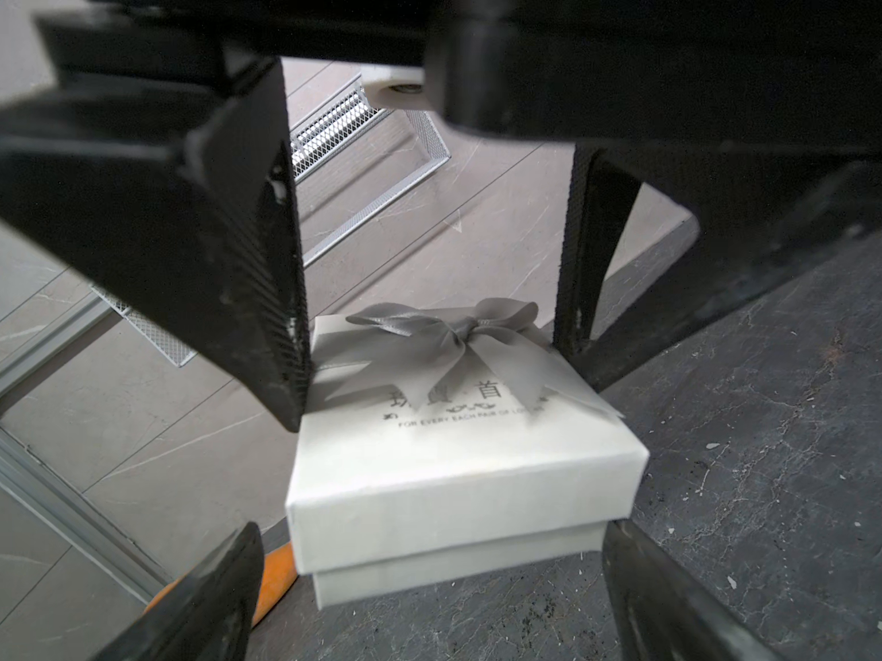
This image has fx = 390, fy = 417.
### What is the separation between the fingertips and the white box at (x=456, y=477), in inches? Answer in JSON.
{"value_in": 1.2}

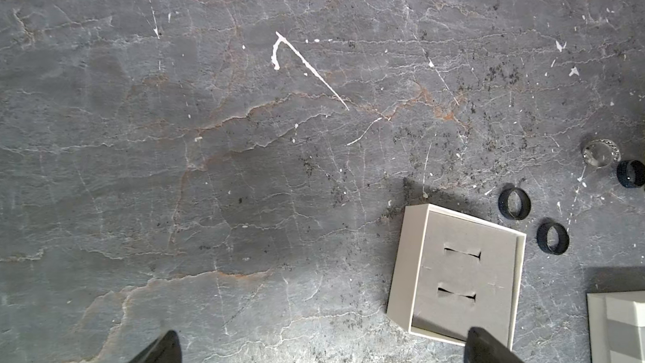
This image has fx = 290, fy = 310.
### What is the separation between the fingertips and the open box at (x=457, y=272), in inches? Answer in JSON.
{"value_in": 4.8}

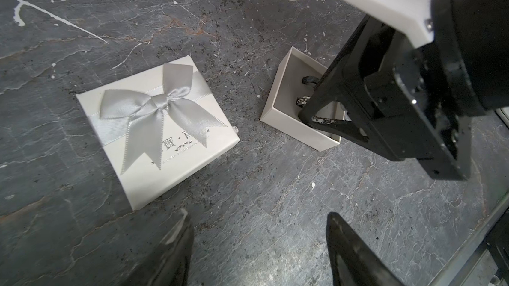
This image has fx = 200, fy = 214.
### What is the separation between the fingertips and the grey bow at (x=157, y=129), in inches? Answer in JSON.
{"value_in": 3.3}

